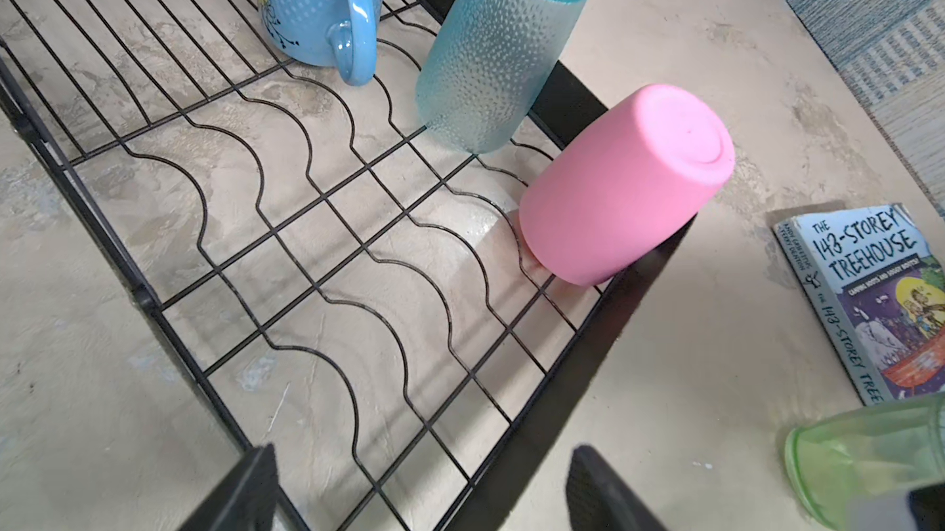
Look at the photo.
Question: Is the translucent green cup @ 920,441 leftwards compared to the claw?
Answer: No.

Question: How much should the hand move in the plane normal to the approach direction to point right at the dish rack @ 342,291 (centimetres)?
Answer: You'd move 4.7 centimetres left and 5.9 centimetres down.

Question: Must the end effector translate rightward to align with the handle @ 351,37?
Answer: No.

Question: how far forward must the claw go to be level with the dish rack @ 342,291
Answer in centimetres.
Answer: Roughly 14.5 centimetres.

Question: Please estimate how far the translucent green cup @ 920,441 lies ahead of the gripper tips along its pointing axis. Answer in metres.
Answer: Estimated 0.098 metres.

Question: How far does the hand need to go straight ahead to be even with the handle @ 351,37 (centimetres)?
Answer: Roughly 22.1 centimetres ahead of the tips.

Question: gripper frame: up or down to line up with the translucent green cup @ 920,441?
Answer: It's down.

